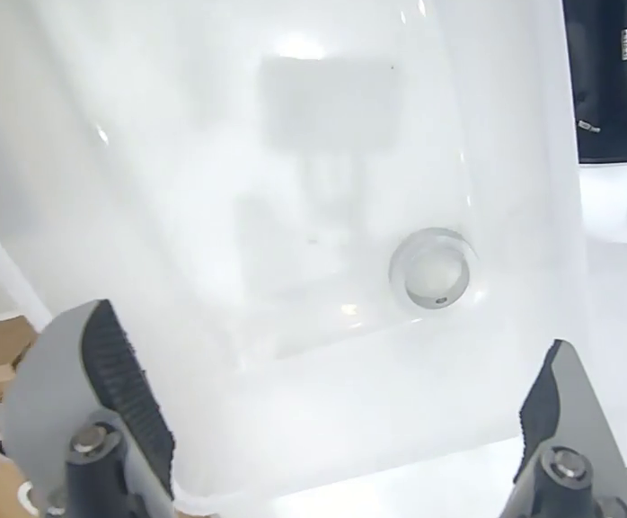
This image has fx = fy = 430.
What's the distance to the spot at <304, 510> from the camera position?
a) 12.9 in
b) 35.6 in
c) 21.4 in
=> a
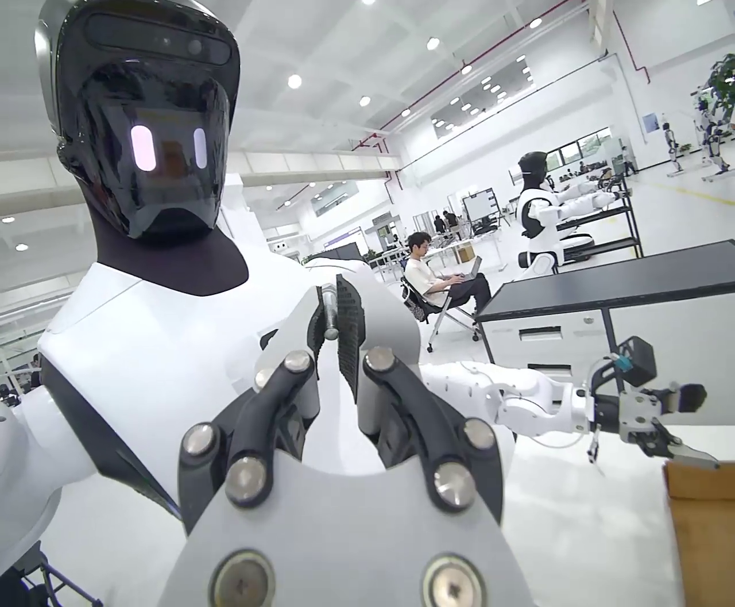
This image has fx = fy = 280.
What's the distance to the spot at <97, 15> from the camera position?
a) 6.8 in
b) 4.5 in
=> a
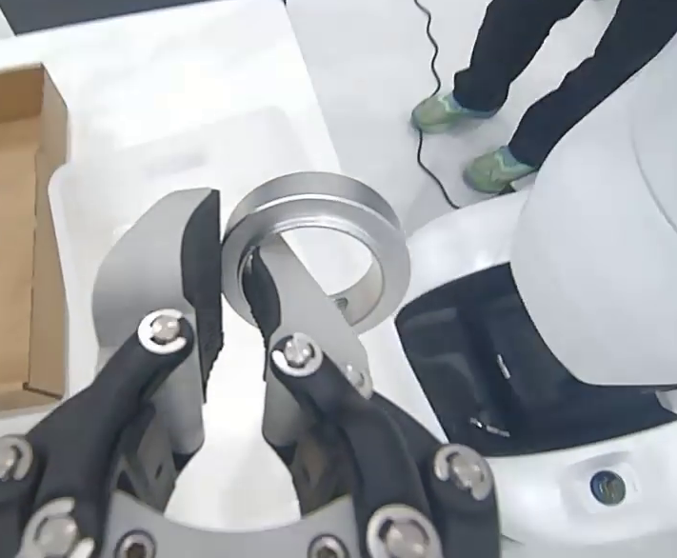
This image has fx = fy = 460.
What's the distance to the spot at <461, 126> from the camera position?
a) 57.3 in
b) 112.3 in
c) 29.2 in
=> a
